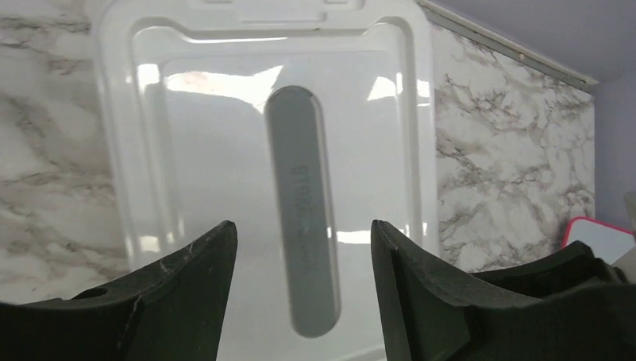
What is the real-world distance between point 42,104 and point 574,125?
35.25 inches

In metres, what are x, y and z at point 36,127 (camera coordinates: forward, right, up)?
(0.314, -0.257, 0.048)

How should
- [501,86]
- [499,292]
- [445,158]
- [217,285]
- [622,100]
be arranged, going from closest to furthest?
[499,292] → [217,285] → [445,158] → [501,86] → [622,100]

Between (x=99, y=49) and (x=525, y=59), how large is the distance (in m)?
0.72

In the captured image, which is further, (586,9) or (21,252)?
(586,9)

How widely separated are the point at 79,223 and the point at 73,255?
3.0 centimetres

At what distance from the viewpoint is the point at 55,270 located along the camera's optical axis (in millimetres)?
312

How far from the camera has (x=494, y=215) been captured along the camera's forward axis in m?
0.58

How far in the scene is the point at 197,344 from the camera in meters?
0.10

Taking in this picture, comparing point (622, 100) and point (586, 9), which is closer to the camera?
point (586, 9)

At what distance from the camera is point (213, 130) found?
20.9 centimetres

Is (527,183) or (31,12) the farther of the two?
(527,183)

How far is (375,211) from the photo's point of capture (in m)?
0.27

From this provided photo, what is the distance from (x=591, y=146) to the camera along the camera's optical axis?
2.437 ft

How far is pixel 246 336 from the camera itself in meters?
0.23

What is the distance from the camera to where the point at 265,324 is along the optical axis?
0.770ft

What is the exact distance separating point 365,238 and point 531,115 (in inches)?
22.16

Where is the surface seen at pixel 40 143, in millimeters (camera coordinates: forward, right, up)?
(314, -254, 34)

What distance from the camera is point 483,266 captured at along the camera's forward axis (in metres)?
0.56

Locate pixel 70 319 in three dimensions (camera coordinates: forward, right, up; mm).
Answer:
(48, -35, -19)

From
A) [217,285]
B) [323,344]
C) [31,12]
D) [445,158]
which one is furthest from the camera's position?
[445,158]

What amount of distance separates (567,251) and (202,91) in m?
0.27

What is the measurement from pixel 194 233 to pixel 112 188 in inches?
7.11
